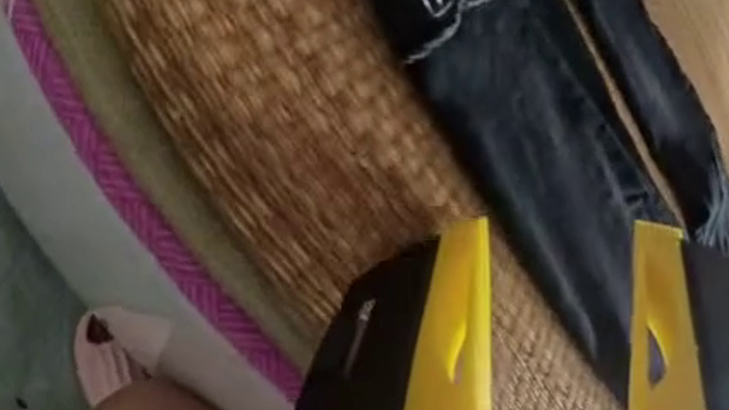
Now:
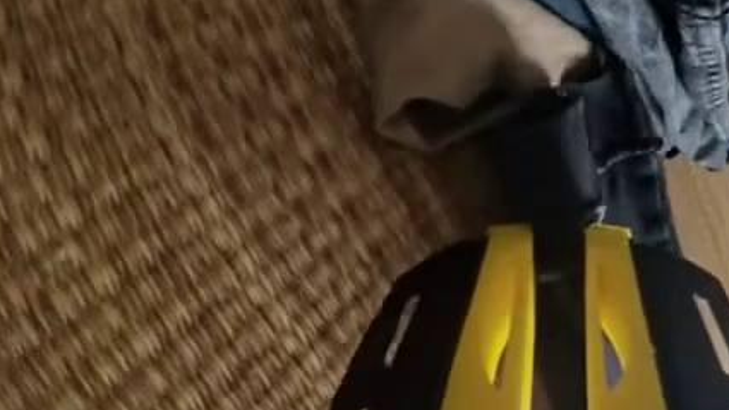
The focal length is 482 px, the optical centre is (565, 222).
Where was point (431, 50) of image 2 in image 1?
out of view
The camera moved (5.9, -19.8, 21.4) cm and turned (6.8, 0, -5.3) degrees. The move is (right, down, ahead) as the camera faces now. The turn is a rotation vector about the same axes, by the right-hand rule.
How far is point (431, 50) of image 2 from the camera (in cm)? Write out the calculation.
Match in image 1: out of view, so can't triangulate
Depth by eye: about 15.2 cm
